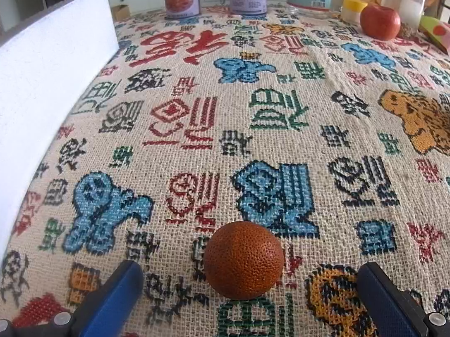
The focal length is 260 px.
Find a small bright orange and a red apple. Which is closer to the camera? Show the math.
Small bright orange: pixel (244, 256), depth ≈ 9.0 cm
Red apple: pixel (379, 21), depth ≈ 29.3 cm
Compare the depths: 9.0 < 29.3
Closer: small bright orange
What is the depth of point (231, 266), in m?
0.09
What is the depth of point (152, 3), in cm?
203.5
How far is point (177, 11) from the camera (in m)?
0.35
